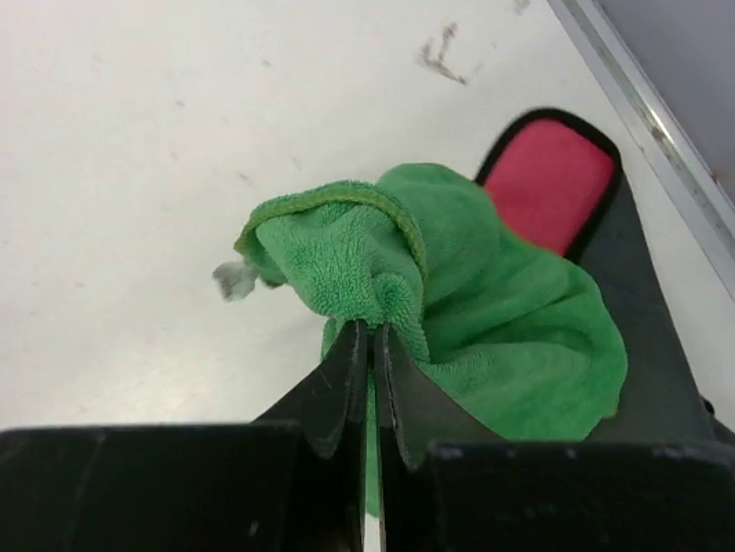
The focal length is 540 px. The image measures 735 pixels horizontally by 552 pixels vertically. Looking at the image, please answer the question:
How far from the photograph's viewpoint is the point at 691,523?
0.099 ft

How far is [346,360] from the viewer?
0.11m

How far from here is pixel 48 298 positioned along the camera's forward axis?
16.65 inches

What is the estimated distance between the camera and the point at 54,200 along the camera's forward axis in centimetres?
43.0

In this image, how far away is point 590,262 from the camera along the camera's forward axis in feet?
1.20

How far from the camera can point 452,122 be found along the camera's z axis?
399 millimetres

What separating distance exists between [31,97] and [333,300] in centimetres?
42.4

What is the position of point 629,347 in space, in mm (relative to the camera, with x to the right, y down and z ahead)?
(169, 46, 346)

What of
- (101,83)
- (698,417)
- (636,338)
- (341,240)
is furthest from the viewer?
(101,83)

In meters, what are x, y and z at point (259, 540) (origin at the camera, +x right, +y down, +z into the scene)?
(-0.006, 0.016, 0.032)

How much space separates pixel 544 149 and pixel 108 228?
13.18 inches

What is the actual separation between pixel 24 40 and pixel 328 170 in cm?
28.5

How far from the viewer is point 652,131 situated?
1.250ft

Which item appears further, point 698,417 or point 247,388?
point 247,388

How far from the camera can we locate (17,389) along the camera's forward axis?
0.42 meters

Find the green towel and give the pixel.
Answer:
(504, 289)

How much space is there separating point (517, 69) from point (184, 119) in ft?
0.85

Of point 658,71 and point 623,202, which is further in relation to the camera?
point 658,71
